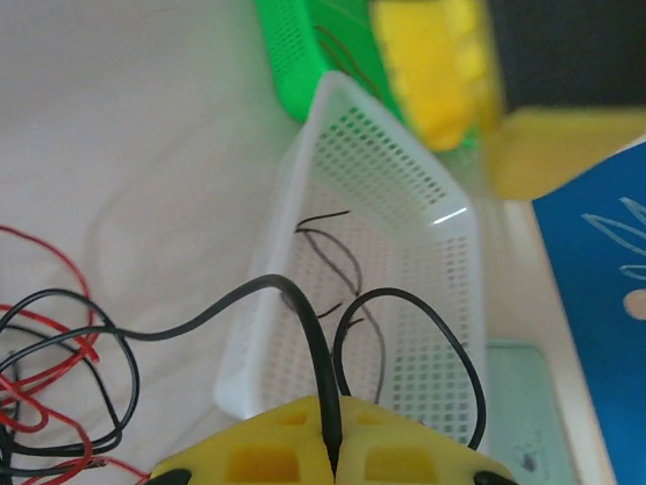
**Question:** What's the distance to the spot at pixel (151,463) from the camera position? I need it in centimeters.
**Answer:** 30.3 centimetres

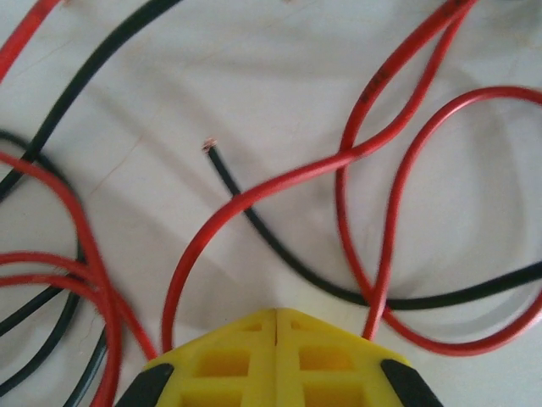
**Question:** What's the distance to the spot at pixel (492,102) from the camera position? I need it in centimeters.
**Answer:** 8.9 centimetres

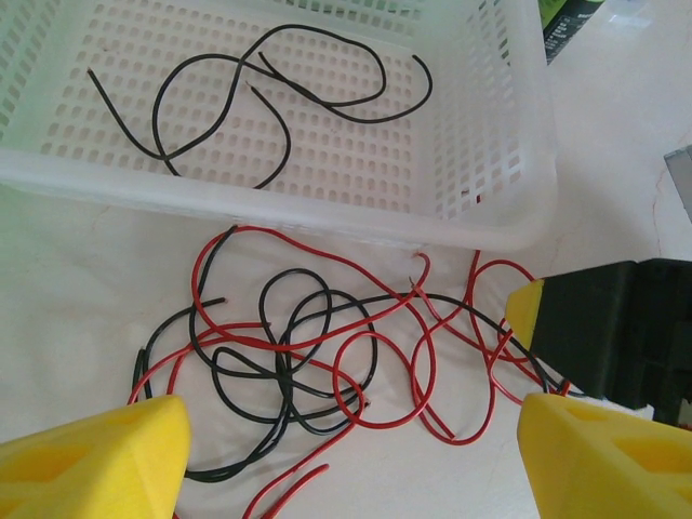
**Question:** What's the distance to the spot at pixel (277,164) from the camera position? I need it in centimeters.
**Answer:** 30.5 centimetres

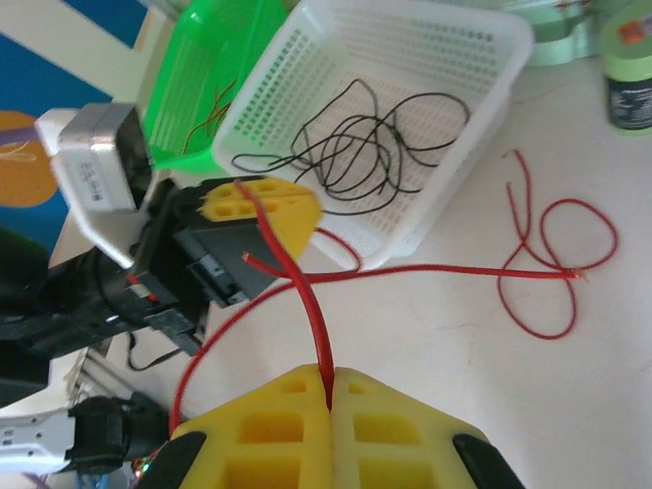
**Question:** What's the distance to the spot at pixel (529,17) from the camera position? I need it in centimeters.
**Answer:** 36.3 centimetres

